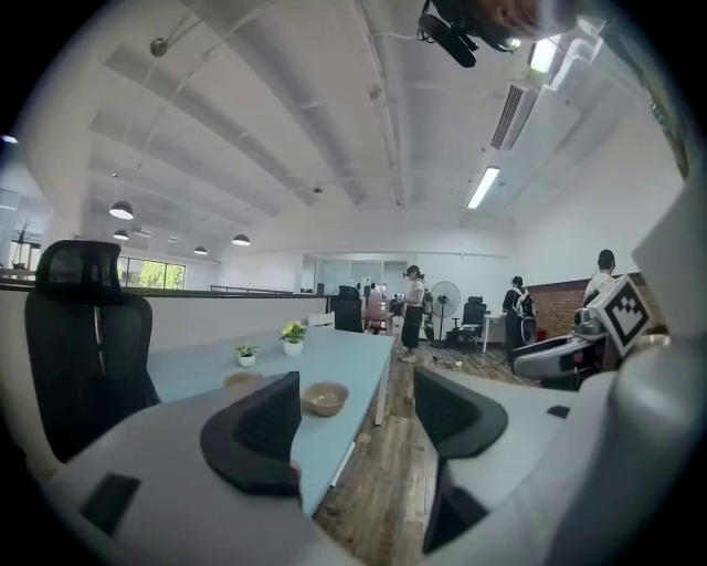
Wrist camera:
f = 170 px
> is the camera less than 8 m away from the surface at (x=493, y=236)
yes
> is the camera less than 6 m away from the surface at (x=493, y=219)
yes
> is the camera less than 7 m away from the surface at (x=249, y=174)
yes
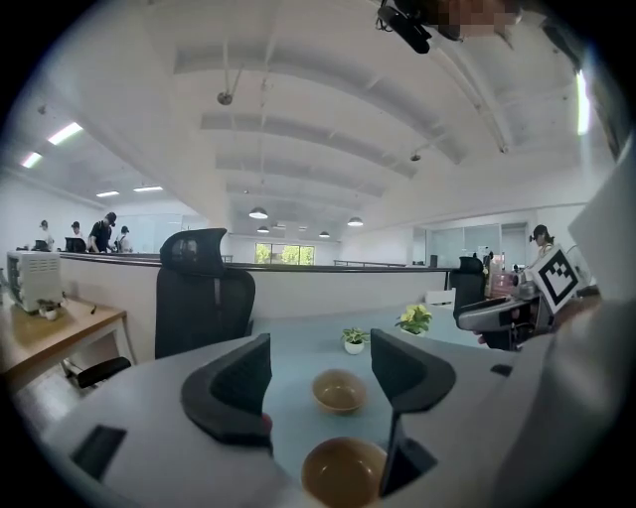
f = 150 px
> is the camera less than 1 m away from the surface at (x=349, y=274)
yes
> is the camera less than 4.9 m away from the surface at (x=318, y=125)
yes
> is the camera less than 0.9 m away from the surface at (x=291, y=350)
yes
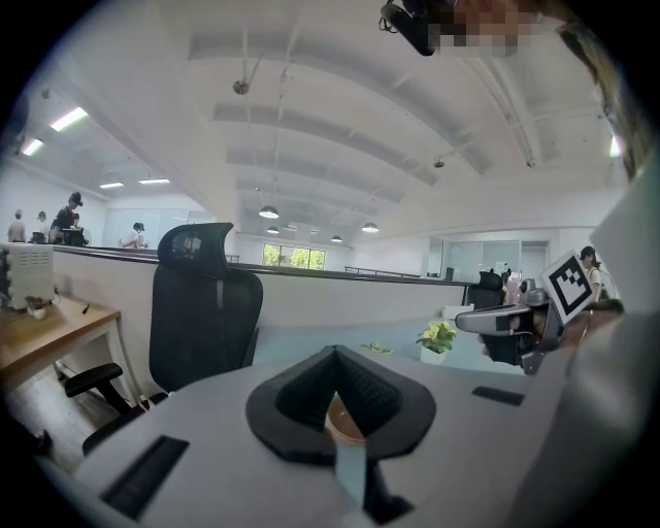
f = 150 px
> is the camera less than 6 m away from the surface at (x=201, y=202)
yes
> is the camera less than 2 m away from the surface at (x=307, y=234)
no
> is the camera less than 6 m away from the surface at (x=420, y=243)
yes
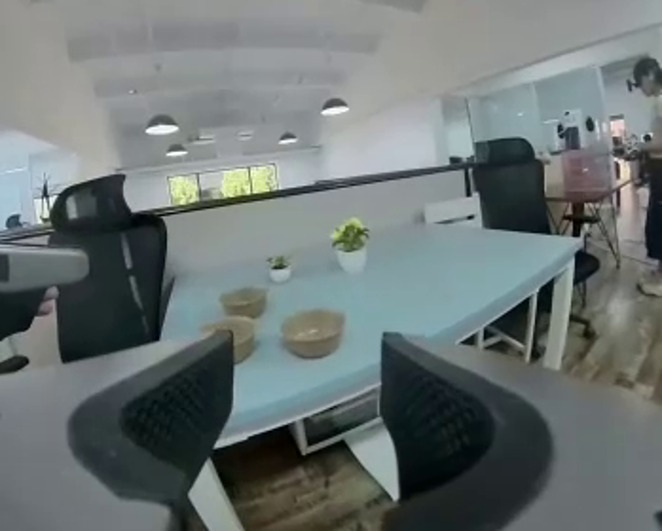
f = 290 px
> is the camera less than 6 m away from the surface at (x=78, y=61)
yes
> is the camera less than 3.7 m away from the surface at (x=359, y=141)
no
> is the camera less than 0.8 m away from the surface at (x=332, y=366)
yes
